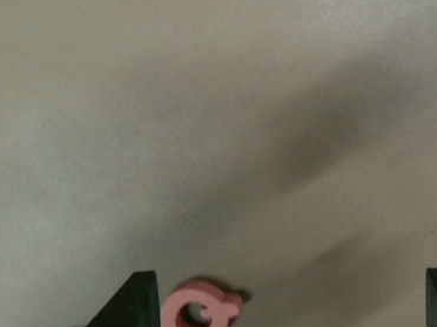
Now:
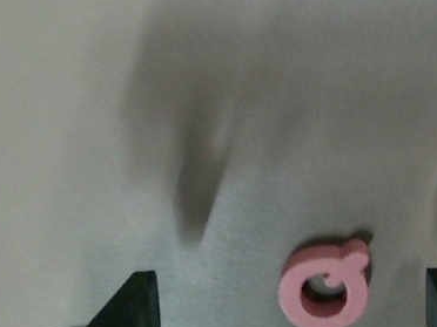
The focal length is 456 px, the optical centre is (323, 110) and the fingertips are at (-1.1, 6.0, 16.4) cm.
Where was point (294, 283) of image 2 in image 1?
[181, 300]
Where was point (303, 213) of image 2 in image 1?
[215, 258]
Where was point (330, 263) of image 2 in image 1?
[212, 300]
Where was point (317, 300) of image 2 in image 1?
[187, 321]
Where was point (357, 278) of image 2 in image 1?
[223, 320]
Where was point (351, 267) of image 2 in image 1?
[224, 312]
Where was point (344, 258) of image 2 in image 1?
[223, 303]
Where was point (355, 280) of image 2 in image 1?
[221, 321]
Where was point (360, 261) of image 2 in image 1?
[231, 311]
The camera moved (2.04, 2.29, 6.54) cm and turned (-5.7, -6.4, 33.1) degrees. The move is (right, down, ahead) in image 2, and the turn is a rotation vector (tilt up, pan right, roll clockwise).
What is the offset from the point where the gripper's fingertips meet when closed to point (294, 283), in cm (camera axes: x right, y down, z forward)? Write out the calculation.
Same point in image 1: (181, 300)
Lens distortion: small
Without the rotation = (181, 300) rotated by (5.7, 6.4, -33.1) degrees = (343, 278)
Shift in x = 343 - 294 = 49 px
Pixels from centre = 343 - 323 = 20 px
Depth = (focal length × move right - pixels from centre × move ahead) / shift = (456 × 2.04 - 20 × 6.54) / 49 = (930.24 - 130.8) / 49 = 799.44 / 49 = 16.3 cm
Right of the camera = (x - centre x) × depth / focal length = (294 - 323) × 16.3 / 456 = -1.0 cm
Down from the camera = (y - centre y) × depth / focal length = (283 - 110) × 16.3 / 456 = 6.2 cm
Offset = (right, down, depth) - fingertips = (-1.0, 6.2, 16.3) - (-1.1, 6.0, 16.4) = (0.1, 0.2, -0.1) cm
If I closed now, would that point be between the fingertips? yes
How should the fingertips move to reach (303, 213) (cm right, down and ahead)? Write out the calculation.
Same point in image 1: (215, 258)
Lens distortion: small
Without the rotation = (215, 258) rotated by (5.7, 6.4, -33.1) degrees = (349, 230)
Shift in x = 349 - 303 = 46 px
Pixels from centre = 349 - 323 = 26 px
Depth = (focal length × move right - pixels from centre × move ahead) / shift = (456 × 2.04 - 26 × 6.54) / 46 = (930.24 - 170.04) / 46 = 760.2 / 46 = 16.5 cm
Right of the camera = (x - centre x) × depth / focal length = (303 - 323) × 16.5 / 456 = -0.7 cm
Down from the camera = (y - centre y) × depth / focal length = (213 - 110) × 16.5 / 456 = 3.7 cm
Offset = (right, down, depth) - fingertips = (-0.7, 3.7, 16.5) - (-1.1, 6.0, 16.4) = (0.4, -2.3, 0.1) cm
If I closed now, would that point be between the fingertips? no
